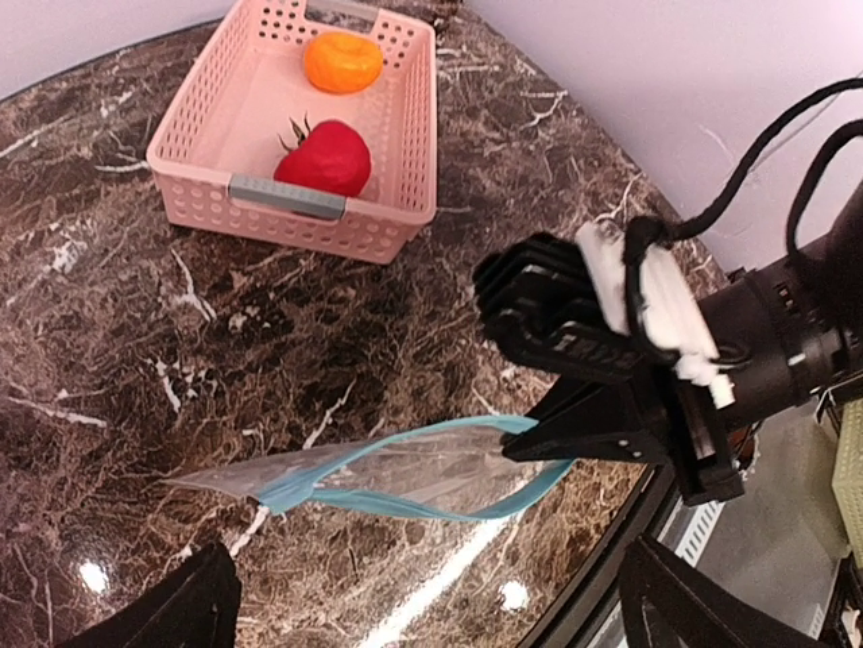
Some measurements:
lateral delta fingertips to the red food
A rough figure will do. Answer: 7 centimetres left
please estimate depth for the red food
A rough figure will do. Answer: 33 centimetres
